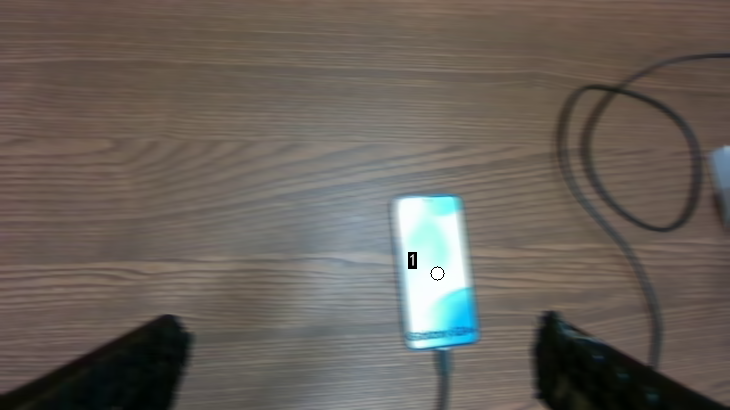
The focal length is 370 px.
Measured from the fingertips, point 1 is 12 in away.
